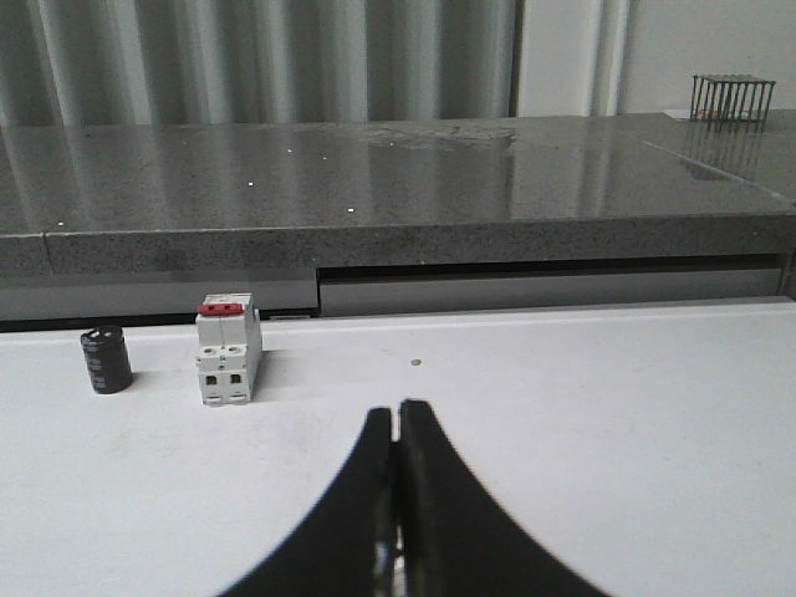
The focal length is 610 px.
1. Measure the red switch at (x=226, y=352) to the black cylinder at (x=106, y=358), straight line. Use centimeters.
9.8 centimeters.
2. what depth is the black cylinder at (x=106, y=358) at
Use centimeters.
47.0 centimeters.
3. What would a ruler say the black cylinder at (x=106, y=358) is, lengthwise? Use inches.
2.0 inches.
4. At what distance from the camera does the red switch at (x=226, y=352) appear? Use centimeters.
45.2 centimeters.
